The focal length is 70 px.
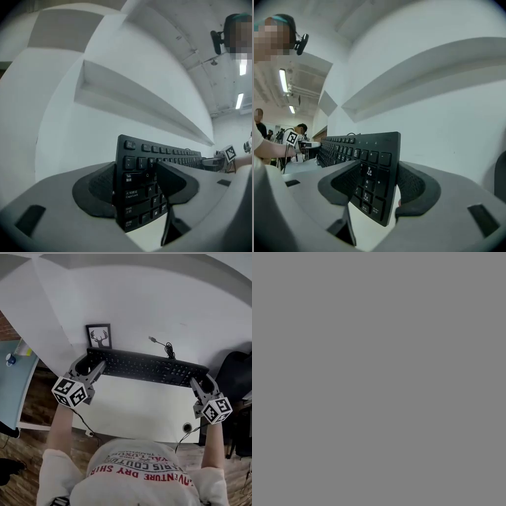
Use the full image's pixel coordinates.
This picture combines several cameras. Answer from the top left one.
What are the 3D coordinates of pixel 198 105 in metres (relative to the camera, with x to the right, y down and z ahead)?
(1.435, -0.408, 1.038)

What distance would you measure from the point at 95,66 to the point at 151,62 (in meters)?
0.47

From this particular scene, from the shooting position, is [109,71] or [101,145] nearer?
[109,71]

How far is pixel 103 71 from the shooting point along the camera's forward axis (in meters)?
0.33

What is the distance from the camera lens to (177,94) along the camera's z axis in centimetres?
59.7

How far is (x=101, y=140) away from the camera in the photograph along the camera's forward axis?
0.40 meters

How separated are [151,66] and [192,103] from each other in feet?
2.79

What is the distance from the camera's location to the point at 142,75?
39.9 centimetres

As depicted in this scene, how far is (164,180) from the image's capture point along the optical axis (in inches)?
2.68

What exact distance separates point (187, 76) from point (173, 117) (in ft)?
4.57

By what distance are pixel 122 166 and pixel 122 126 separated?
39.3 centimetres

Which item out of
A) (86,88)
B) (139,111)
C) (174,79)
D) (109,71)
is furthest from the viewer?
(174,79)

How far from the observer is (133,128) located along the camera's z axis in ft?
1.66

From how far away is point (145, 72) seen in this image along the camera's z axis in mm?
419

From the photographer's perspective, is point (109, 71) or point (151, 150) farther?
point (109, 71)

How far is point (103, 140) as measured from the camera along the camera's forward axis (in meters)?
0.41

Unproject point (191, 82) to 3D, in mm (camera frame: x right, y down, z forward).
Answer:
(1534, -1069, 1201)
